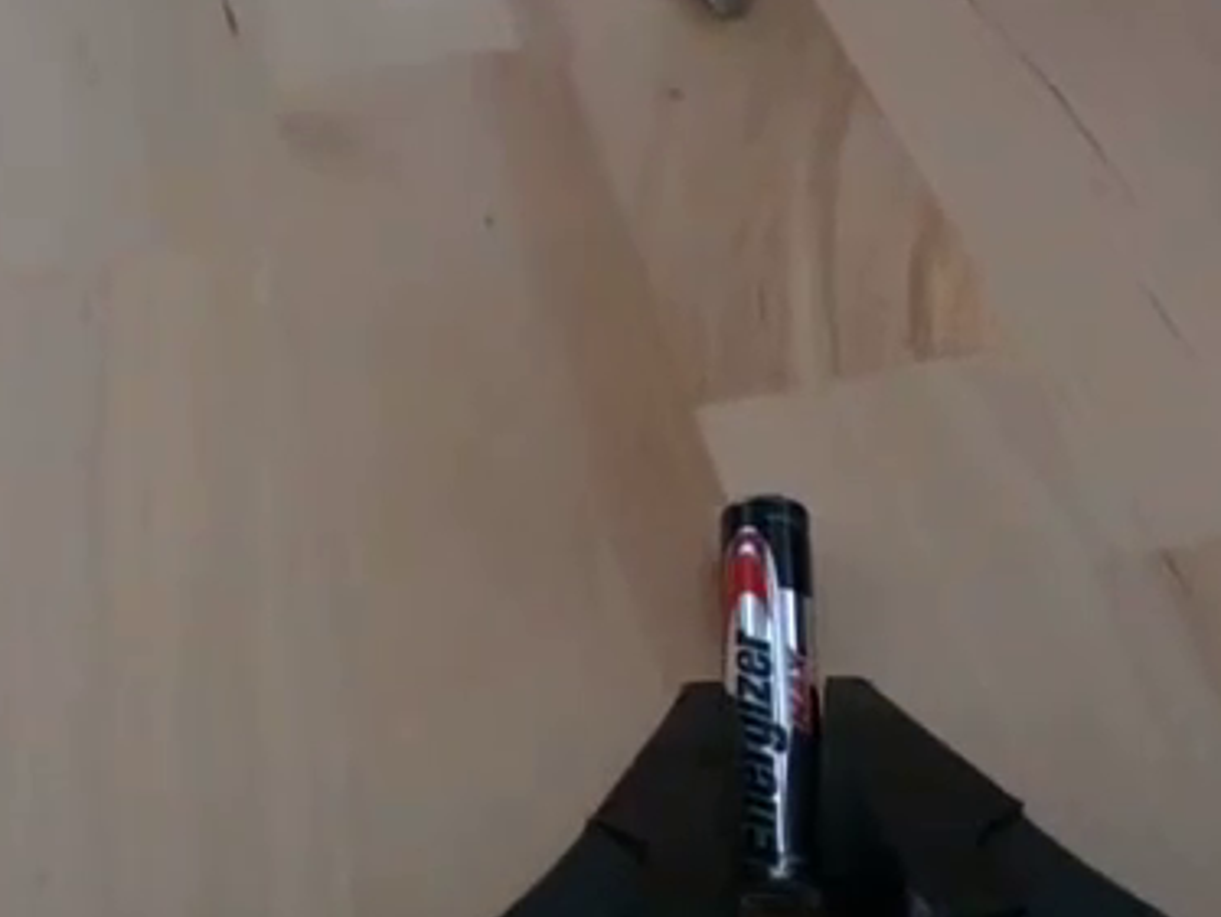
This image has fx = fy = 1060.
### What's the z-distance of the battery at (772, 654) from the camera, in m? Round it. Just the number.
0.11

